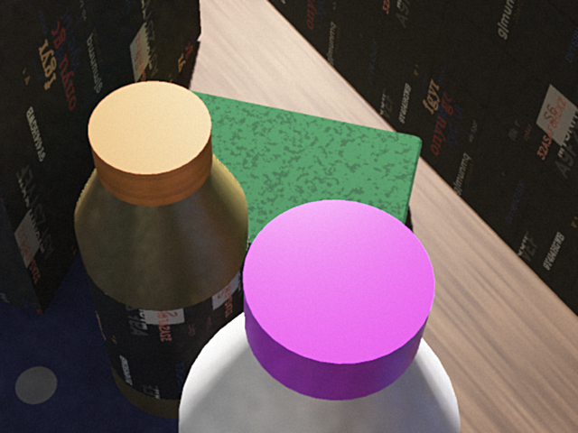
Query: Q: distance between the spot at pixel column 509, row 317 and the bottle near column 159, row 239? Tell me briefly.
Result: Around 0.158 meters.
Query: What is the distance between the camera and the spot at pixel column 445, row 409? Tell me briefly.
Result: 0.185 meters, roughly.
Query: Quick one: the spot at pixel column 509, row 317 nearer the lens than the spot at pixel column 137, row 131?
Result: No
